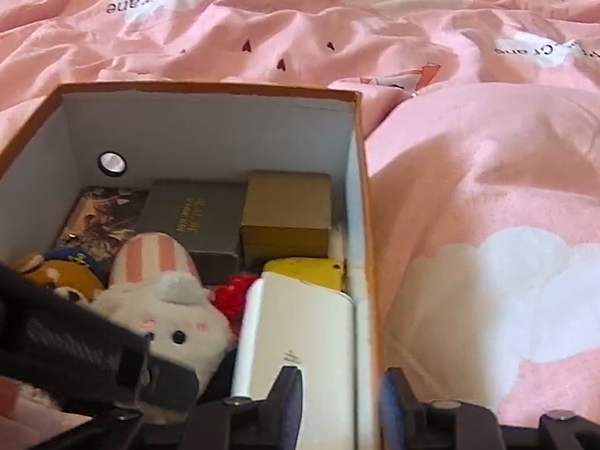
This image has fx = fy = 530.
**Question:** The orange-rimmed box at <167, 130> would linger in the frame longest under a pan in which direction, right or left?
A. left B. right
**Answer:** A

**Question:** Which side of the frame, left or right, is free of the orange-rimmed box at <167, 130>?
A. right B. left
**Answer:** A

